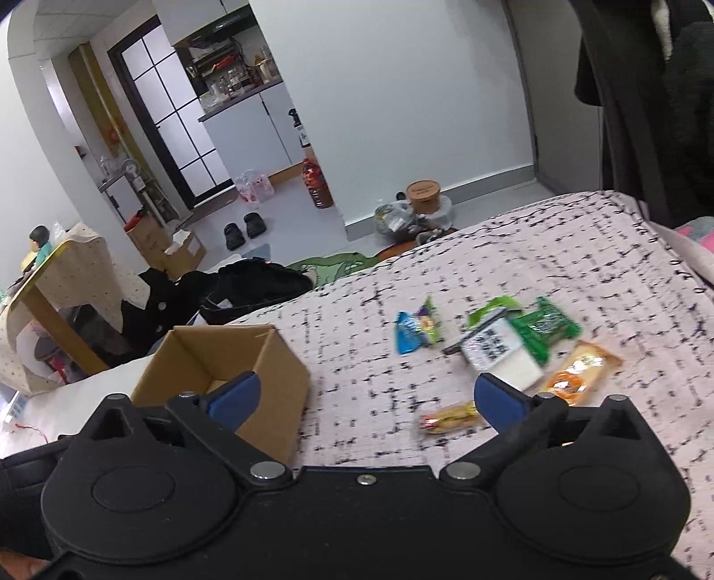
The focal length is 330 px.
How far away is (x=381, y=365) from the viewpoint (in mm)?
335

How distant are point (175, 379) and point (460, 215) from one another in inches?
48.87

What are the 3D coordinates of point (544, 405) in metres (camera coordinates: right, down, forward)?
(0.049, 0.031, 0.079)

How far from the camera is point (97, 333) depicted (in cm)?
117.0

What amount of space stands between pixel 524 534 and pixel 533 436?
0.112ft

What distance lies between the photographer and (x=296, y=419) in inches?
11.60

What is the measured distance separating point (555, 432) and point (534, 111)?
1466 mm

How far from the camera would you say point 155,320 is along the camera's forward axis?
124.5 cm

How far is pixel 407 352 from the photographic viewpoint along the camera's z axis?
0.334 metres

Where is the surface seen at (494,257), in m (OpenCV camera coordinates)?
(0.147, -0.042, 0.366)

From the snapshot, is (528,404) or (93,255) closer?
(528,404)

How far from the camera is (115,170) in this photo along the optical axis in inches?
83.93

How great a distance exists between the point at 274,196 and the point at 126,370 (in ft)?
6.322

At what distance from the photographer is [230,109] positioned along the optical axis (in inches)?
78.56

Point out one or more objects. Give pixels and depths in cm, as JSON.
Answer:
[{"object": "dark printed label", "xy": [496, 352], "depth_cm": 25.6}, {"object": "orange packet", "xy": [575, 372], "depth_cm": 22.4}, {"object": "green packet", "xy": [546, 330], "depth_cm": 25.7}]

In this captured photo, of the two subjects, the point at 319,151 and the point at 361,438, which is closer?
the point at 361,438

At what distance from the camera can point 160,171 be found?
2553 mm

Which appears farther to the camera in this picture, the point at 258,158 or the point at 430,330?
the point at 258,158
